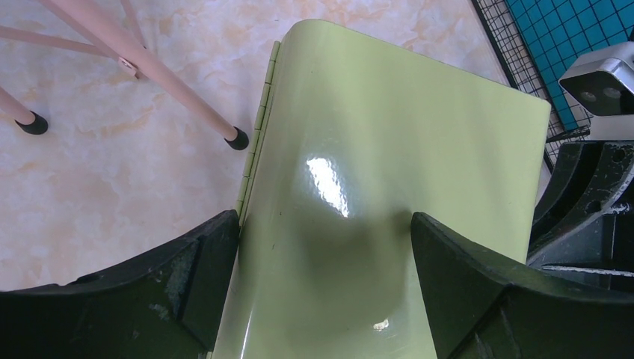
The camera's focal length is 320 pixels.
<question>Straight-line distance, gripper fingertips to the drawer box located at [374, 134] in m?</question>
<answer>0.046 m.</answer>
